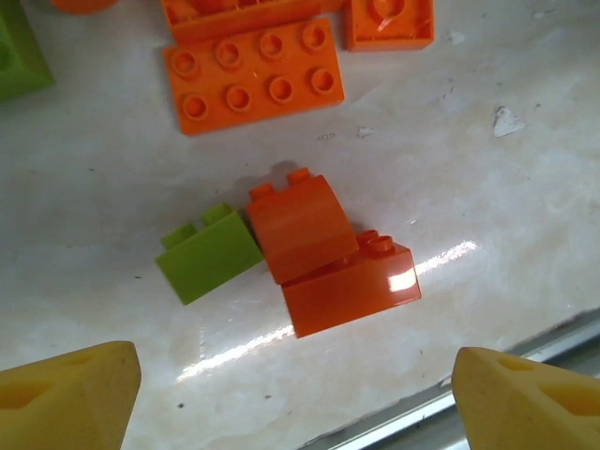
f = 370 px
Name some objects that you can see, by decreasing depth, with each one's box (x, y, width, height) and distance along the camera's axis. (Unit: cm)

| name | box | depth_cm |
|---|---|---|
| orange toy brick | [344, 0, 90, 51] | 14.0 |
| orange toy brick | [163, 18, 181, 117] | 13.7 |
| orange toy brick | [282, 231, 139, 107] | 13.0 |
| orange toy brick | [247, 168, 111, 116] | 12.7 |
| green toy brick | [156, 203, 106, 102] | 12.2 |

